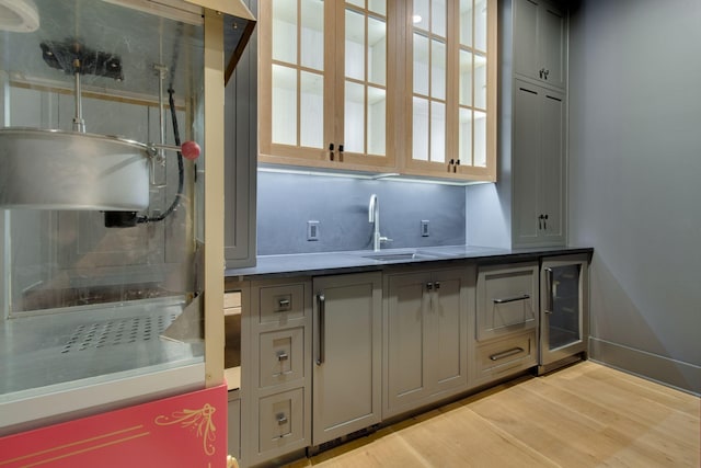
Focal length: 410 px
Pick the nearer of the wine cooler at pixel x=563, y=310 and the gray lower cabinet at pixel x=347, y=355. Reply in plain English. Between the wine cooler at pixel x=563, y=310 and the gray lower cabinet at pixel x=347, y=355, the one that comes first in depth is the gray lower cabinet.
is the glass cabinet door pane at pixel x=284, y=105 behind pixel x=559, y=65 depth-wise No
What depth does the camera see pixel x=77, y=227 at? Reply in plain English. Pixel x=77, y=227 is at a depth of 4.4 feet.
Pixel x=239, y=156 — depth? Reply in plain English. The distance from the camera to pixel x=239, y=156 comes out to 6.6 feet.
